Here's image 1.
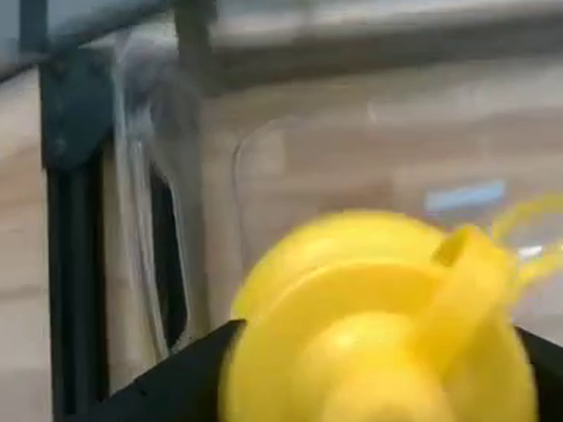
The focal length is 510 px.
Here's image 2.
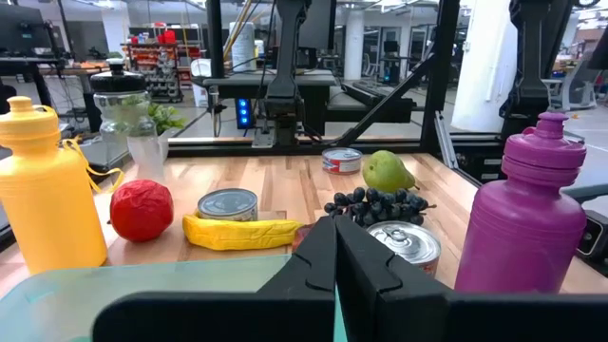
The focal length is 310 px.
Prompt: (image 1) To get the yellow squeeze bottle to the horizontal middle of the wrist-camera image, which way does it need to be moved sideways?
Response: left

